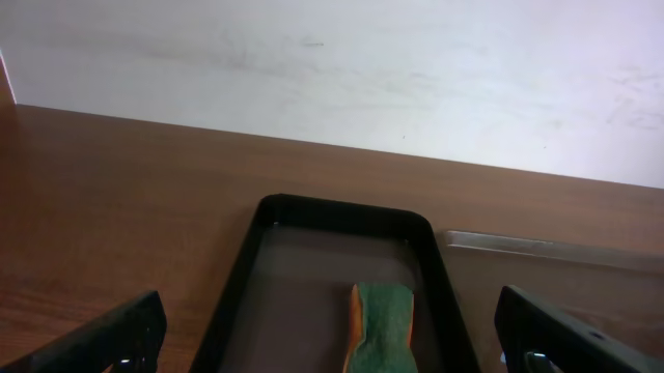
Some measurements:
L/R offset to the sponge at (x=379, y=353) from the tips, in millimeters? 33 millimeters right, more or less.
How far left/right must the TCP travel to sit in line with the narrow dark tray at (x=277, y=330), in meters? I'd say 0.046 meters left.
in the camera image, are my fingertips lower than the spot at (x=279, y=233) Yes.
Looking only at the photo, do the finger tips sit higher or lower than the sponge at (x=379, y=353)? In the photo, the finger tips appear higher than the sponge at (x=379, y=353).
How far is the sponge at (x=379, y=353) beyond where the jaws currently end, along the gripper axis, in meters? Still 0.092 meters.
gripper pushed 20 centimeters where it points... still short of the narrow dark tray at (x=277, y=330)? No
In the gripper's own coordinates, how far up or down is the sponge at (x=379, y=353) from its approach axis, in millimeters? Shift 141 millimeters down.
